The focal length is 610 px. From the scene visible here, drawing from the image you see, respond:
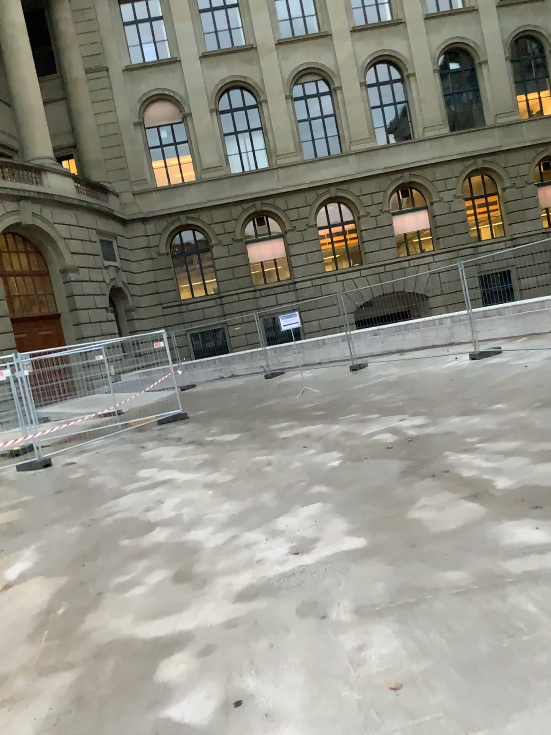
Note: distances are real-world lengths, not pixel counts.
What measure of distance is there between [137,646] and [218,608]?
45 centimetres

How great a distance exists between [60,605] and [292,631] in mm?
1733

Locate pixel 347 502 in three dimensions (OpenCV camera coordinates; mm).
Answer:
(570, 1114, 4750)

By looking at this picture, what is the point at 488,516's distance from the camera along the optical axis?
3.81m

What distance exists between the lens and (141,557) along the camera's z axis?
4.40 metres

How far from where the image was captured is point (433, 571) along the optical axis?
3.20 meters

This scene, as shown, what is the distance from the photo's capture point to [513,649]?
2.38 metres

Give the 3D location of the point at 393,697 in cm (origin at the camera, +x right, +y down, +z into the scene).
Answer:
(43, 123, 221)

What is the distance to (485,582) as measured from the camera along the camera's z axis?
9.69ft

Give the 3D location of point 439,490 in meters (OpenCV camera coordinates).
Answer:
(1.23, 0.98, 4.55)

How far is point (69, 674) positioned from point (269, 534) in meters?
1.75

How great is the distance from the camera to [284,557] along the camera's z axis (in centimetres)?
386

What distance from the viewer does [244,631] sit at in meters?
2.95

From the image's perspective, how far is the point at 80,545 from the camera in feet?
16.3

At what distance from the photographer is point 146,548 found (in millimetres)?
4574
